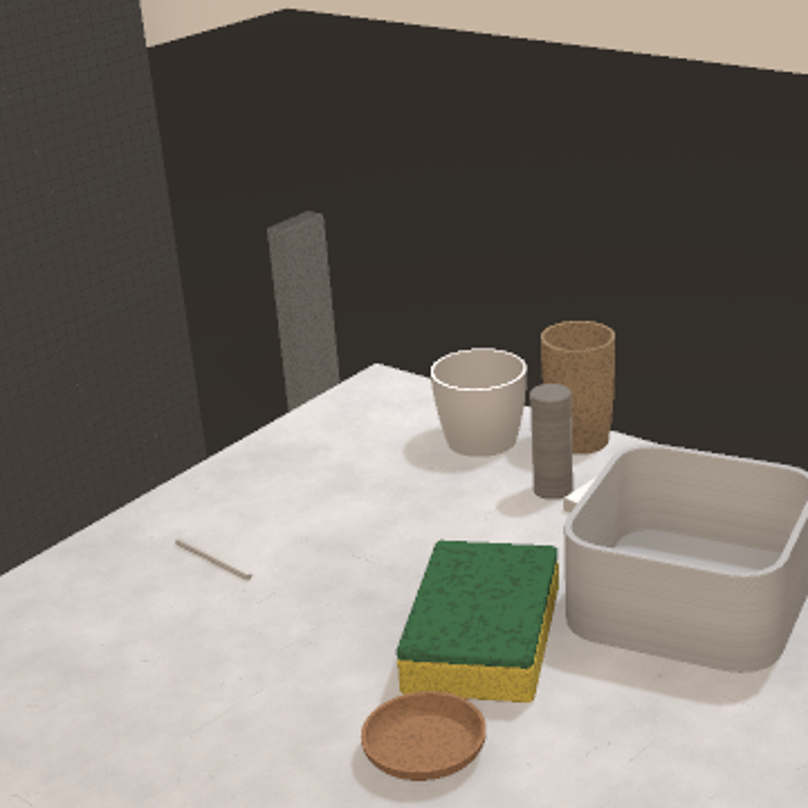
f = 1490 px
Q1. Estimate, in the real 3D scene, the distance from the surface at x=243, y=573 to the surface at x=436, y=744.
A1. ~0.200m.

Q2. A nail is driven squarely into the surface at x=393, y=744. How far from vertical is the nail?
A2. ~1 deg.

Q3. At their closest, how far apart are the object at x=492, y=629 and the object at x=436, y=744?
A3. ~0.009m.

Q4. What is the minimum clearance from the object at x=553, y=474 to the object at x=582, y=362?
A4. ~0.032m.

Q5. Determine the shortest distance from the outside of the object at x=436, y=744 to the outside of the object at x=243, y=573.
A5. ~0.163m.

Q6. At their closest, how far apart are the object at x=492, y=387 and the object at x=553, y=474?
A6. ~0.041m.

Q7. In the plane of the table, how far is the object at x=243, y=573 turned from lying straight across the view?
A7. ~44 deg.

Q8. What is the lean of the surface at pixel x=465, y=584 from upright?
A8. ~90 deg.

